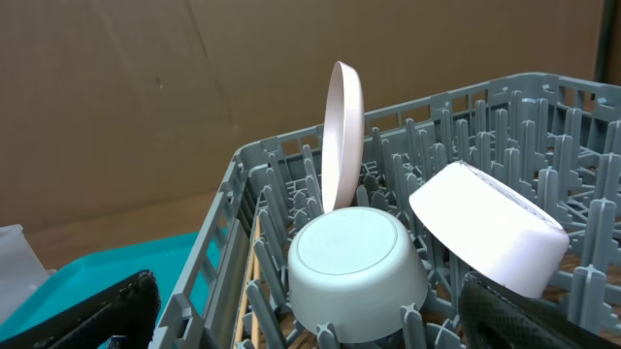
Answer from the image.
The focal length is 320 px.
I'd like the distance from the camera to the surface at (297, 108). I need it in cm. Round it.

It's about 58 cm away.

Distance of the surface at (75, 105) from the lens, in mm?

581 mm.

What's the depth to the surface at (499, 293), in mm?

The depth is 77 mm.

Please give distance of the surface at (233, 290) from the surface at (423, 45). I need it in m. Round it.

It comes to 0.48 m.

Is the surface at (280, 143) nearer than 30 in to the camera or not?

Yep

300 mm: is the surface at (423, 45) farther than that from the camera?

Yep

